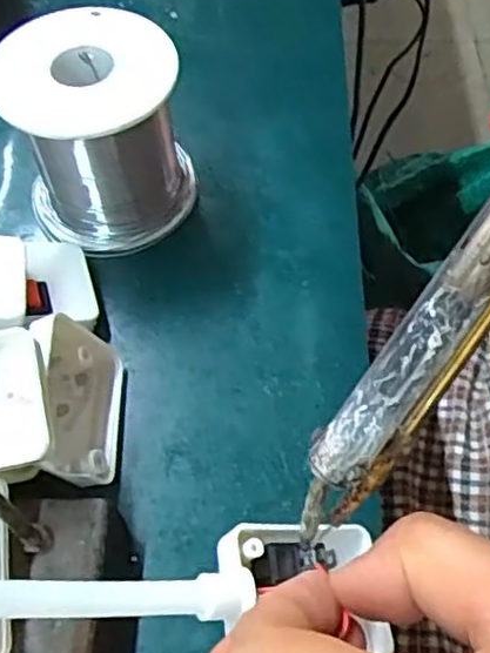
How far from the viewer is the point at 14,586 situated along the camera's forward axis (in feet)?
0.555

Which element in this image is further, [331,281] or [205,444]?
[331,281]

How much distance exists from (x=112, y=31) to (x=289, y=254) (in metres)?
0.106

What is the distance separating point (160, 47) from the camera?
10.10 inches

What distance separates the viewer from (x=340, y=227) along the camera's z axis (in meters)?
0.296

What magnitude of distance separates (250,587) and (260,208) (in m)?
0.159

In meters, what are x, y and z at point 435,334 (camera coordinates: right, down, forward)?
(0.042, 0.002, 0.163)

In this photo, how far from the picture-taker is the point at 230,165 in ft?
1.033

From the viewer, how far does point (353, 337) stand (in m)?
0.271

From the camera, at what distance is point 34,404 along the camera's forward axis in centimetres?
20.7

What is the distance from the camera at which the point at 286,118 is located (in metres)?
0.330

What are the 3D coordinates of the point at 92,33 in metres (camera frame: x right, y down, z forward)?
(-0.056, -0.106, 0.263)

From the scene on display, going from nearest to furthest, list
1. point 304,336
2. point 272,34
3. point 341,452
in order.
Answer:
point 341,452 < point 304,336 < point 272,34

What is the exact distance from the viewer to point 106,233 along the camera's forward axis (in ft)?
0.959

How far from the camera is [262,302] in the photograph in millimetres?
279

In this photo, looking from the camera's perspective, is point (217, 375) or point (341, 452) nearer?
point (341, 452)

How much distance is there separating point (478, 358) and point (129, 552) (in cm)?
22.2

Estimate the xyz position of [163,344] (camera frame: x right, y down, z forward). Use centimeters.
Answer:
(-3.0, 0.6, 27.2)

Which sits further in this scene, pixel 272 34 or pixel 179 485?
pixel 272 34

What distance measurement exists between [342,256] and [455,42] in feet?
4.133

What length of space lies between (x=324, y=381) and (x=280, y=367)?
1.7 centimetres

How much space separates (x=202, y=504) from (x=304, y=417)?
0.147 feet

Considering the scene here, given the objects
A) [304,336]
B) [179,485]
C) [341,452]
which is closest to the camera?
[341,452]
